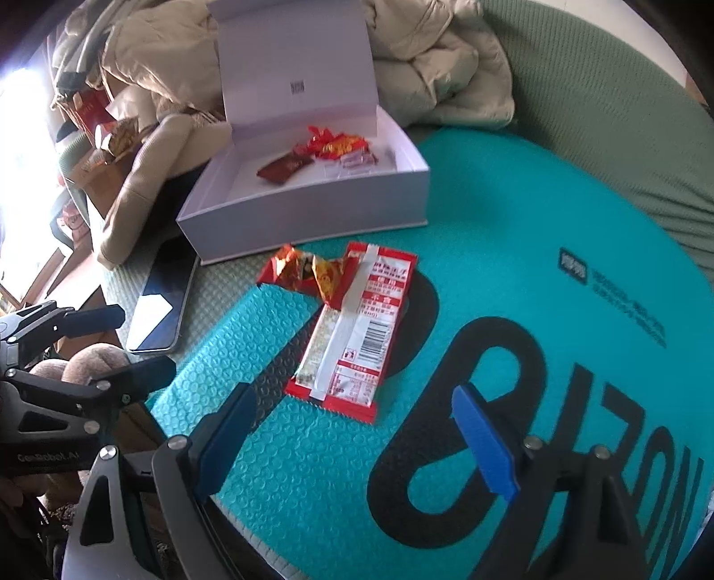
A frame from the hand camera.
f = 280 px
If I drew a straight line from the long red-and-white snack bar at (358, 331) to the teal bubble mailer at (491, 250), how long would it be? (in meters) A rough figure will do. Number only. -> 0.15
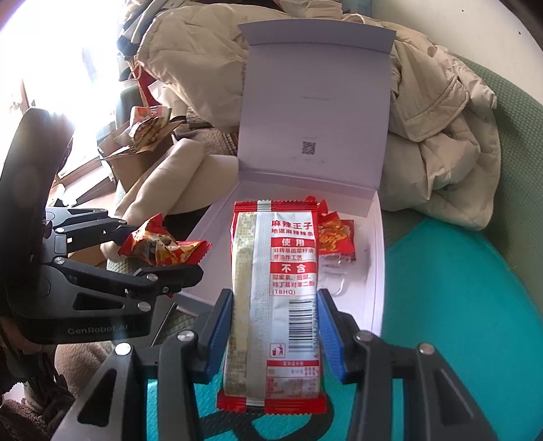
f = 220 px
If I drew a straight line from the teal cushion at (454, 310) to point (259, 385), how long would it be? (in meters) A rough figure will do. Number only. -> 0.29
